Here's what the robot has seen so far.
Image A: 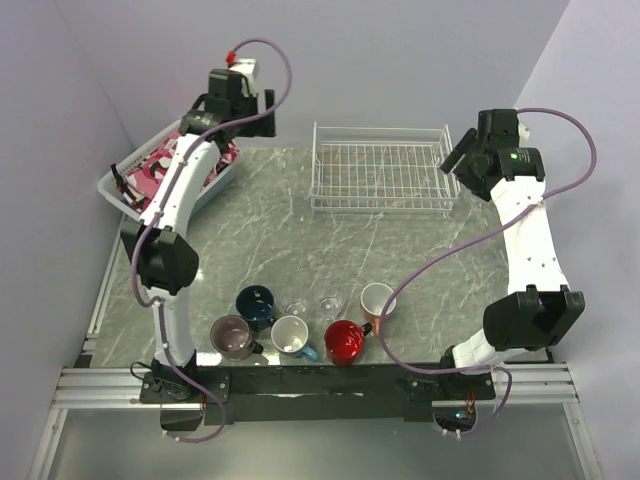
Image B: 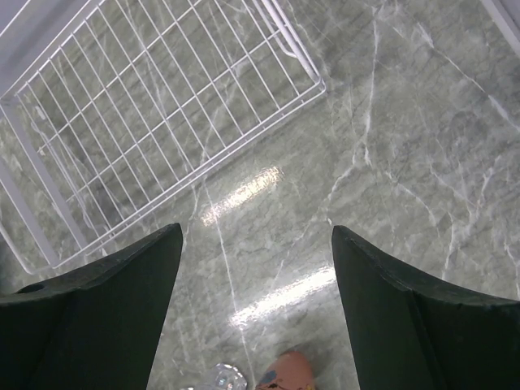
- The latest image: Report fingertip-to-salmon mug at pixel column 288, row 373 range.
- around 0.318 m
